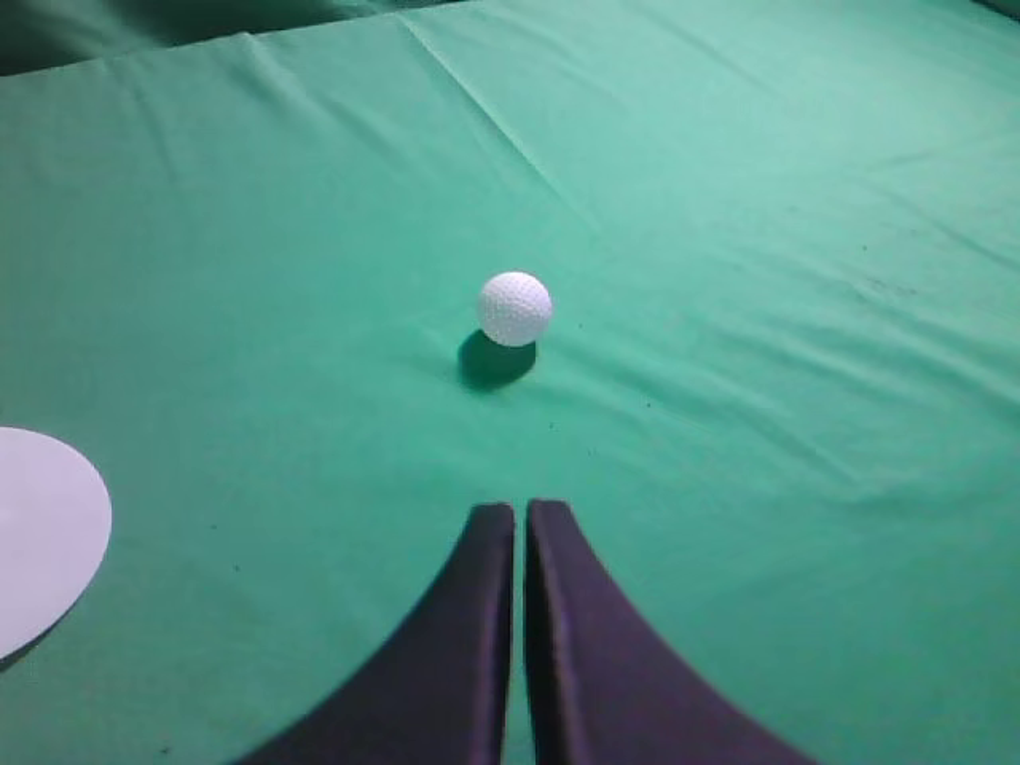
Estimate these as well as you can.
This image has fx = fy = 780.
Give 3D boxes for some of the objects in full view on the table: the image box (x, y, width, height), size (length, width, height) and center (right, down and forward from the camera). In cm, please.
- white ball: [478, 273, 75, 74]; [3.8, 2.7, 3.9]; [0.2, -3.5, 41.7] cm

